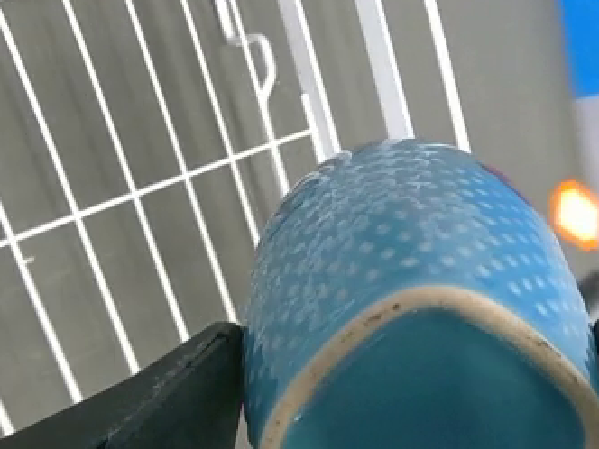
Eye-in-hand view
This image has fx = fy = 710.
[request] For the surface at (552, 125) and the surface at (101, 357), whose distance to the camera is larger?
[reply] The surface at (552, 125) sits farther back.
[request] So how far away from us is the surface at (531, 67) in this picture (cm)?
[reply] About 59.8 cm from the camera.
[request] Please report the distance between the lens and the surface at (417, 159). Measure in cm.
[reply] Depth: 14.5 cm.
[request] Could you check which is nearer to the camera, the surface at (589, 109) or the surface at (74, 18)?
[reply] The surface at (74, 18) is closest.
